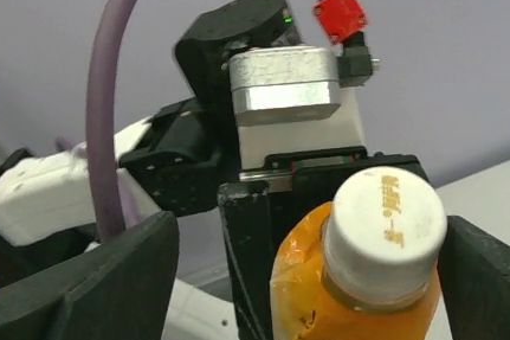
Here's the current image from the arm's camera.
Hit the white cap at column 385, row 235 sideways toward the nearest side edge of the frame. Which way is that, right or left?
A) right
B) left

A

Scanning this image left to right, as in English, would you reach the white cap at column 385, row 235 after or before the centre?
A) before
B) after

B

